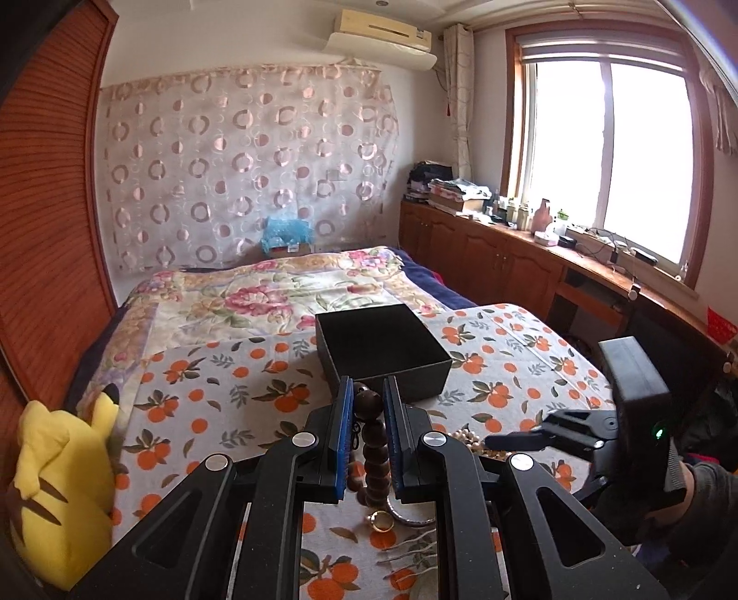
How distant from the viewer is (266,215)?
190.0 centimetres

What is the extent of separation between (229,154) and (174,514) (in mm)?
2089

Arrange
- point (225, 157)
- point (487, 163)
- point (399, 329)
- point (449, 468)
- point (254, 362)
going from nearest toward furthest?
point (449, 468) < point (254, 362) < point (399, 329) < point (225, 157) < point (487, 163)

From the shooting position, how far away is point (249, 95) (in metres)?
1.38

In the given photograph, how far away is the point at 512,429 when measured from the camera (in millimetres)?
279

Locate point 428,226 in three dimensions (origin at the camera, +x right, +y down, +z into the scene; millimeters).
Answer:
(450, -665, 2037)

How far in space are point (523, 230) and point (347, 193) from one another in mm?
1303

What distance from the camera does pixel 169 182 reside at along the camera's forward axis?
1425mm

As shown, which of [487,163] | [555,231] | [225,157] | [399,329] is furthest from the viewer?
[487,163]

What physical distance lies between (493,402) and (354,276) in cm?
108.0

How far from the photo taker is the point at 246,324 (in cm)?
92.3

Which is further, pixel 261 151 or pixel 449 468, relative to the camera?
pixel 261 151

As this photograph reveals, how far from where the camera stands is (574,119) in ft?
3.79

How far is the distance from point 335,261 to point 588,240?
57.76 inches

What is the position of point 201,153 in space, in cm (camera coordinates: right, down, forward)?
(-113.0, -108.7, 144.2)

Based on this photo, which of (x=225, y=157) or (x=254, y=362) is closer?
(x=254, y=362)

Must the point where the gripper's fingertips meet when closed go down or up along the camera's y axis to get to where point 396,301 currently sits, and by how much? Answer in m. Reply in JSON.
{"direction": "up", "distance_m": 0.087}

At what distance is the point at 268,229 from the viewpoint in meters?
1.94

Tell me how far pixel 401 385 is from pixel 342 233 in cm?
203.6

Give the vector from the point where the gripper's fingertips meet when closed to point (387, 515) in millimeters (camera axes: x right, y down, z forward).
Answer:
(16, 136, 67)

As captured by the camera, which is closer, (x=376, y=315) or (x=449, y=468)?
(x=449, y=468)

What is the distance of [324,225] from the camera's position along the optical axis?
2102 mm

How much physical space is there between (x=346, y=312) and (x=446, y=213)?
1.71 metres

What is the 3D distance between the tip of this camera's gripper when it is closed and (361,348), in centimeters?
25.4

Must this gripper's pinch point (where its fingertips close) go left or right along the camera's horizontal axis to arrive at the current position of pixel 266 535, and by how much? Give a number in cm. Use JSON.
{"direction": "left", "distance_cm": 2.1}

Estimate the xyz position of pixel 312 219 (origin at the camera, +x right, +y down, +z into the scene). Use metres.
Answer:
(-0.433, -0.725, 2.051)

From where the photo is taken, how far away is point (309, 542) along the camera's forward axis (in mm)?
170
